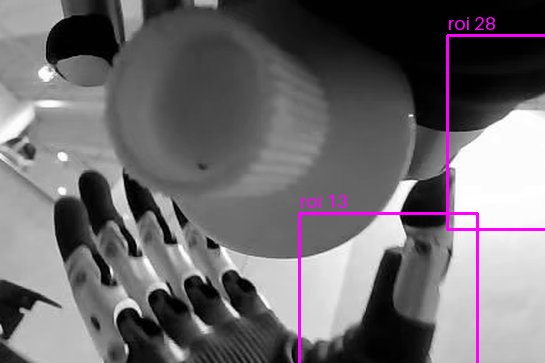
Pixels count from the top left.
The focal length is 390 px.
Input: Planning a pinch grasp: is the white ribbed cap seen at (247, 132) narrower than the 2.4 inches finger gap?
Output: yes
